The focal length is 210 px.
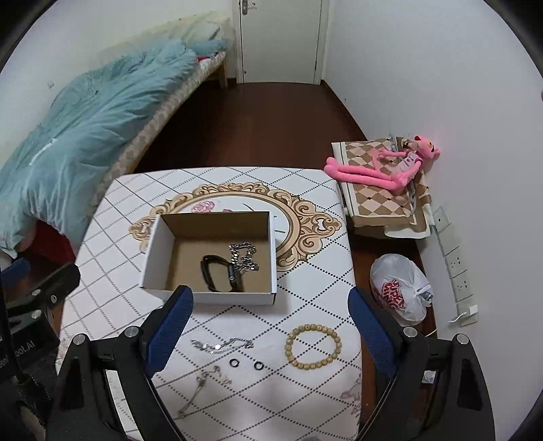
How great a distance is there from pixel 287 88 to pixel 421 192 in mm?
1826

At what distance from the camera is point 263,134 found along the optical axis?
1299 millimetres

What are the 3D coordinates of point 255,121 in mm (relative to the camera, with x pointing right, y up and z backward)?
(-112, 806, -1403)

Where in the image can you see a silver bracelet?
(222, 345)

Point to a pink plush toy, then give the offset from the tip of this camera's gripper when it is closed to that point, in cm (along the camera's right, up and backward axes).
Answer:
[400,180], offset (45.2, 20.9, -48.2)

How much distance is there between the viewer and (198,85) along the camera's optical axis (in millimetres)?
1006

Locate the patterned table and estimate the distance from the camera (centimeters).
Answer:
[305,288], 31.2 centimeters

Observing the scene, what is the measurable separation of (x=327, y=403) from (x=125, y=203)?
556 millimetres

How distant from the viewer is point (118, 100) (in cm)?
50.2

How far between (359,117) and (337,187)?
1.158m

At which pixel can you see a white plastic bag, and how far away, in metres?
[400, 288], 0.567 metres

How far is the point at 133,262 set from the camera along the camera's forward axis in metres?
0.328

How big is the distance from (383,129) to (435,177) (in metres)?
0.512

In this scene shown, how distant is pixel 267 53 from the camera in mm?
1614

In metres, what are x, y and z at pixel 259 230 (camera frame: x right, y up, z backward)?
(-0.018, 0.000, -0.338)

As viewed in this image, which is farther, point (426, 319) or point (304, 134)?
point (304, 134)

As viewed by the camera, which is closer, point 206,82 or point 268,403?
point 268,403

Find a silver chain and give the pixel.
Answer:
(243, 256)

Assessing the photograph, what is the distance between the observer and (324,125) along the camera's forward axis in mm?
1402

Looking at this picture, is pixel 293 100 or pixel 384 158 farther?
pixel 293 100

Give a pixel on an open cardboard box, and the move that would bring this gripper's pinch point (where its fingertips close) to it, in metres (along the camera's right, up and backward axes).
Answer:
[153,261], offset (-0.173, -0.010, -0.143)

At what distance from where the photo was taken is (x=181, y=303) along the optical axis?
0.093 m

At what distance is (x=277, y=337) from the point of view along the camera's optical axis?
0.272 metres
